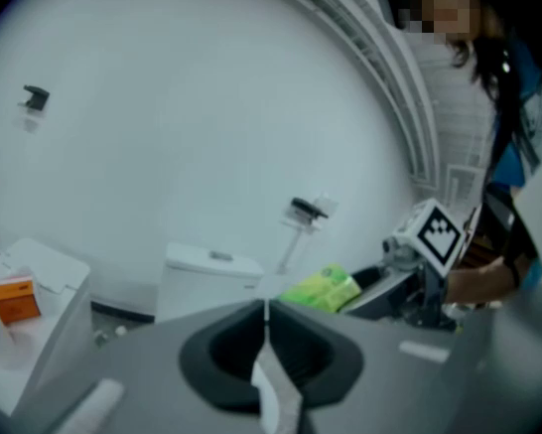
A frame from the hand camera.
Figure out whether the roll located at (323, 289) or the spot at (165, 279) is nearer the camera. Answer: roll located at (323, 289)
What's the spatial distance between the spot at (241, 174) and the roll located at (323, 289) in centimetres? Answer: 72.0
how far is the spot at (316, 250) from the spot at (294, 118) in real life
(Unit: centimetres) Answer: 98.5
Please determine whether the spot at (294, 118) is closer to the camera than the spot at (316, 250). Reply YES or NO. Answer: YES
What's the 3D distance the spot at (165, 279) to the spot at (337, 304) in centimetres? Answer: 46.2
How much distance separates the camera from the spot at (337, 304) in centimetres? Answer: 13.6
